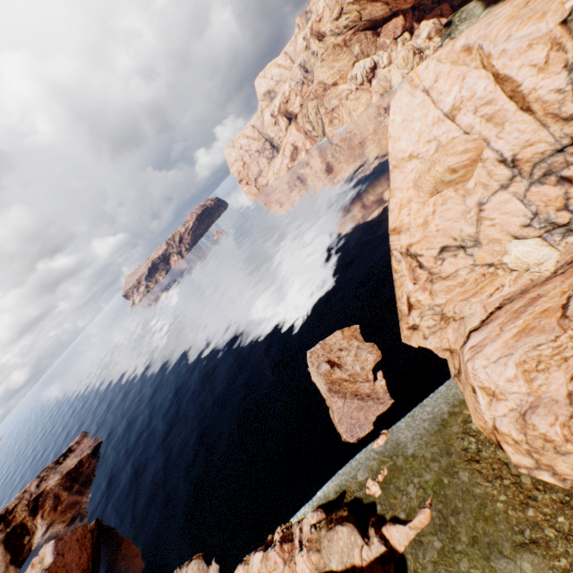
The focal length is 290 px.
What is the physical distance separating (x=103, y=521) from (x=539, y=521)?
205 feet

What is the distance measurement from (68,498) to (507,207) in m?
95.4

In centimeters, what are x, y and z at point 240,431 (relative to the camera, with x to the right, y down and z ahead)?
(-645, 2022, 4006)

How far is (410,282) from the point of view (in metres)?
30.0

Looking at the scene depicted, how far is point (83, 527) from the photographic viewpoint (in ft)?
141

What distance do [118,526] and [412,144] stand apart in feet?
217

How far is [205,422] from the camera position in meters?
47.4

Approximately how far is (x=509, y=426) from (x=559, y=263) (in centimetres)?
1190

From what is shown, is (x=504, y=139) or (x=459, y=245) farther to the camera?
(x=459, y=245)

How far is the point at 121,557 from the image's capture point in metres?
39.9

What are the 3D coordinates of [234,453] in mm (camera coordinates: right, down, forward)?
(-6953, 22165, 38031)

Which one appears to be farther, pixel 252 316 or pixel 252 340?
pixel 252 316

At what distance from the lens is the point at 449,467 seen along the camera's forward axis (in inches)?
777

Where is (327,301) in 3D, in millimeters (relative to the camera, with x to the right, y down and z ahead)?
(6572, 2383, 46219)

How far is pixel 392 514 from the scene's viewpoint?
66.3 ft

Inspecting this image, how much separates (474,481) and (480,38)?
94.0 ft

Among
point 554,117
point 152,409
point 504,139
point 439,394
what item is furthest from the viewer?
point 152,409

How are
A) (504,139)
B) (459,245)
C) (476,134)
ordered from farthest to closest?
(459,245) > (476,134) > (504,139)

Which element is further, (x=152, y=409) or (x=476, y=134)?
(x=152, y=409)

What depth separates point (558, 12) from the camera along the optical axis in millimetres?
15078

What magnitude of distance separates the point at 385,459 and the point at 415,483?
355 centimetres

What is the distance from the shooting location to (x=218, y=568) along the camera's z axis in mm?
28828

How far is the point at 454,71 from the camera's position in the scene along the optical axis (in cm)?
2178
